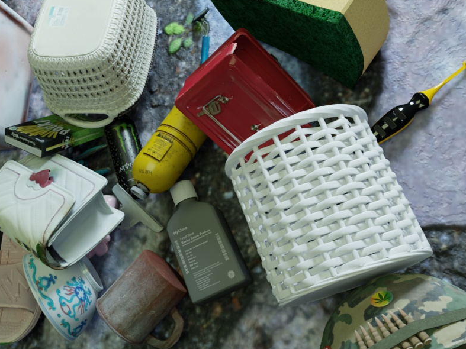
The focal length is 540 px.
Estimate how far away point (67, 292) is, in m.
0.77
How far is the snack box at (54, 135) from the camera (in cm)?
88.9
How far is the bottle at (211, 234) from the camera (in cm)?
78.9
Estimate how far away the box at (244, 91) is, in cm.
75.5
